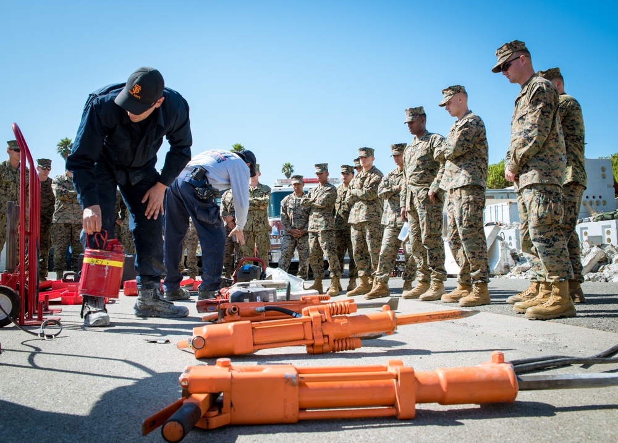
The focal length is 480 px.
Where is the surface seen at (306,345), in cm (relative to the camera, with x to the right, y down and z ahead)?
(-2, 67, 259)

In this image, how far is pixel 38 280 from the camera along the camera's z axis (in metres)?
3.75

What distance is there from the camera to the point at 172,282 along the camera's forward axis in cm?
556

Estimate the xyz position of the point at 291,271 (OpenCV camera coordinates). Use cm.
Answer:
(-50, 142, 1349)

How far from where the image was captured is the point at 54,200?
10.6m

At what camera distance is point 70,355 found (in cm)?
263

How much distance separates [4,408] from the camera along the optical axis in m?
1.77

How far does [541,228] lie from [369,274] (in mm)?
3698

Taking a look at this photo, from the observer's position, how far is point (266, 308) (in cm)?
275

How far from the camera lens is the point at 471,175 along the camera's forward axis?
4.98m

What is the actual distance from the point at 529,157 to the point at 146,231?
134 inches

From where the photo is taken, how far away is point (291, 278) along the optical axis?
591cm

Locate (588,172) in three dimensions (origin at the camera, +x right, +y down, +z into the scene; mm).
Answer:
(9517, -1665, 16203)

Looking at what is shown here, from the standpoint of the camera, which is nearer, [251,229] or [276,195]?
[251,229]

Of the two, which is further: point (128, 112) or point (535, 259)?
point (535, 259)

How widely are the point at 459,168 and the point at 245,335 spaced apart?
3.50 m

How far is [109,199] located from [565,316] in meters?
3.79

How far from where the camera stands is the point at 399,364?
5.54ft

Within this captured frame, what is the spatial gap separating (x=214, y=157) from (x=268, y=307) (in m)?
3.02

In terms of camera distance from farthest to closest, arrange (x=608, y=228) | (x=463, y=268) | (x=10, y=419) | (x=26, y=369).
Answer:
(x=608, y=228) > (x=463, y=268) > (x=26, y=369) > (x=10, y=419)

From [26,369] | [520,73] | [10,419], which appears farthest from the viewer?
[520,73]

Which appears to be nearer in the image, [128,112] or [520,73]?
[128,112]

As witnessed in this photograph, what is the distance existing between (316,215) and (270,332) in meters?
6.00
